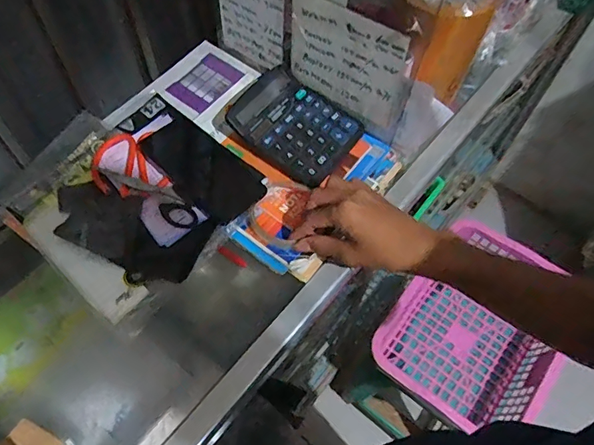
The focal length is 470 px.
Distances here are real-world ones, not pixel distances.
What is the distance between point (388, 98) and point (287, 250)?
0.212m

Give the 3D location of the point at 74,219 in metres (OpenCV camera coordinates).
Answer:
(-0.258, -0.003, 0.520)

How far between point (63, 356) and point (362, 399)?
38.19 inches

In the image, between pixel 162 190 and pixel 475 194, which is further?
pixel 475 194

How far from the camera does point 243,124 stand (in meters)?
0.579

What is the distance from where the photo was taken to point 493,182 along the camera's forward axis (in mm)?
1917

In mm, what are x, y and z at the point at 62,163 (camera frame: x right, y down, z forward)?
(-294, -74, 563)

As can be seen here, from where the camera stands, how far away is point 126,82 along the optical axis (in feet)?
2.918

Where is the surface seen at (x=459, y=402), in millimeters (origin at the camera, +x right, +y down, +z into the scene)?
(350, 391, 1045)

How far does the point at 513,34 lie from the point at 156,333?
640 millimetres

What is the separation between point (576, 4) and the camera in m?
0.772

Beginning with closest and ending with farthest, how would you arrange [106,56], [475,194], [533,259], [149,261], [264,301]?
[149,261] → [264,301] → [106,56] → [533,259] → [475,194]

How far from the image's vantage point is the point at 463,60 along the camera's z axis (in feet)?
1.769

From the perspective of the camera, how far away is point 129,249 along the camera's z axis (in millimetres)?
510

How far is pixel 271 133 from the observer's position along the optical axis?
57.7 cm

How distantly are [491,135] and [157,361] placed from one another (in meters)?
1.486

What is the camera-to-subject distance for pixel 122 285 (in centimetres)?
49.2

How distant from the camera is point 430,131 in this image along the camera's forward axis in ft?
1.854

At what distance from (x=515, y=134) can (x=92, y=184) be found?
1.535 meters

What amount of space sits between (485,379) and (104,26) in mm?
1054

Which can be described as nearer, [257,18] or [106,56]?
[257,18]

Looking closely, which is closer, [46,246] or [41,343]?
[46,246]

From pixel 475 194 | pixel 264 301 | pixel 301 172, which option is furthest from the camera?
pixel 475 194
